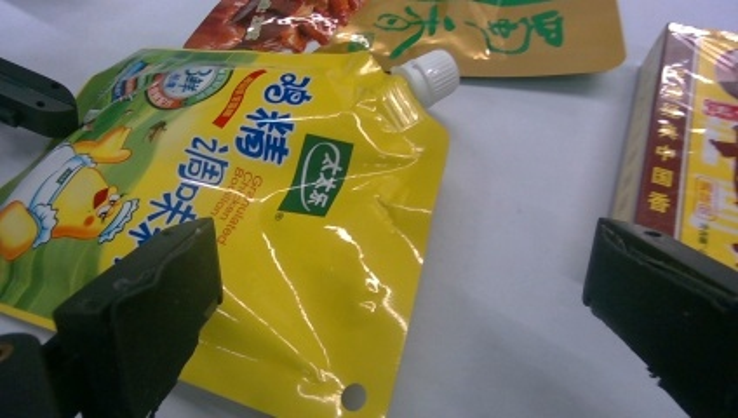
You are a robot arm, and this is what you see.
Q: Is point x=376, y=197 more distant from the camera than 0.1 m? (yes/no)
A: Yes
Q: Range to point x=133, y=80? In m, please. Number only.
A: 0.179
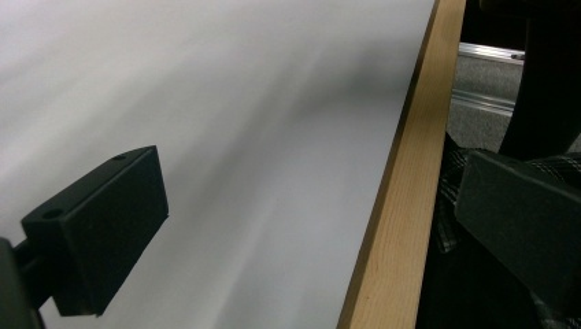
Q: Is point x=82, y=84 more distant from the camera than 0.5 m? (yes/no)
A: No
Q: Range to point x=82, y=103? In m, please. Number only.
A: 0.219
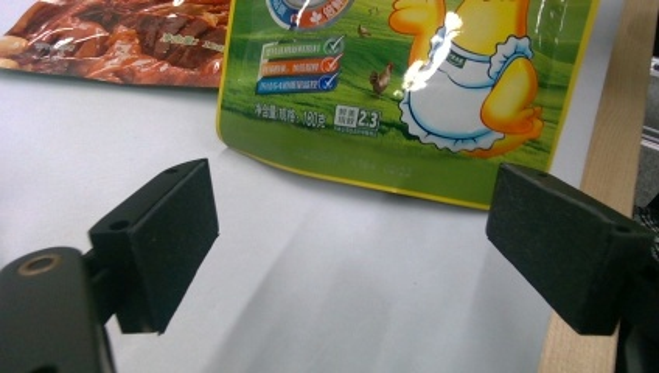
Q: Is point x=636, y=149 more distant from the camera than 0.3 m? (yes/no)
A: No
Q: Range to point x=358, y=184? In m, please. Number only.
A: 0.151
